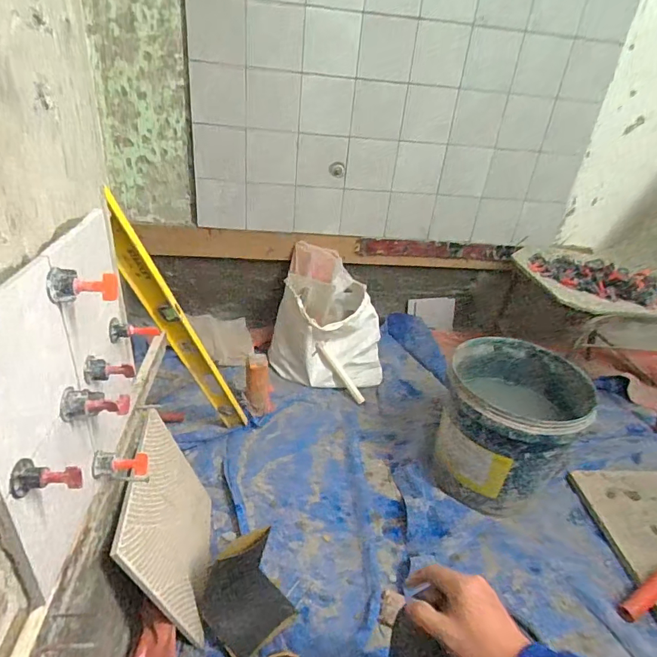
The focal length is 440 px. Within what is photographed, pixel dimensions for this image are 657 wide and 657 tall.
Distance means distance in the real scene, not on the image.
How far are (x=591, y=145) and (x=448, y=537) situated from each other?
4.166 feet

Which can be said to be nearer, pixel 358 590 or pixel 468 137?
pixel 358 590

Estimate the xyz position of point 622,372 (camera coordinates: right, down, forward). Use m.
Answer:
(0.971, 0.145, 1.465)

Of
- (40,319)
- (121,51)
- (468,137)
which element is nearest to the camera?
(40,319)

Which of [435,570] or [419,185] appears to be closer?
[435,570]

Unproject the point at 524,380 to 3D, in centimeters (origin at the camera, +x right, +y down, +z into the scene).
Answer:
(50.3, 13.4, 114.2)

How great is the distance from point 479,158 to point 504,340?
1.962 ft

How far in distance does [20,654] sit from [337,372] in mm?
1016

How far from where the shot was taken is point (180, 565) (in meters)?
0.753

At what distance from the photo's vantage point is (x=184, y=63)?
3.950 feet

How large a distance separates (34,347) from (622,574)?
3.775 ft

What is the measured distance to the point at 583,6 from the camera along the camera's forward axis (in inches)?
47.54

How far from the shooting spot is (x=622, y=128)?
1.420 m

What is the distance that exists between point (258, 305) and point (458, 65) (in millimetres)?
959

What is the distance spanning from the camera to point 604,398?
1.498 metres

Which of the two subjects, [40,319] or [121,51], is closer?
[40,319]

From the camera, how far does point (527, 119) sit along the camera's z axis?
4.416 feet

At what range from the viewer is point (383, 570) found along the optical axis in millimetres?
894

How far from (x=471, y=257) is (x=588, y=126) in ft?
1.714

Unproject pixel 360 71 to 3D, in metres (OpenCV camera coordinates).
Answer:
(0.090, -0.725, 1.252)

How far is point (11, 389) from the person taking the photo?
14.12 inches

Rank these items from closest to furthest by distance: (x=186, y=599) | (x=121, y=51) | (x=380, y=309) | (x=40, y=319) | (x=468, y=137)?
(x=40, y=319) < (x=186, y=599) < (x=121, y=51) < (x=468, y=137) < (x=380, y=309)

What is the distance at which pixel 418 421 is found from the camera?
1.376 m
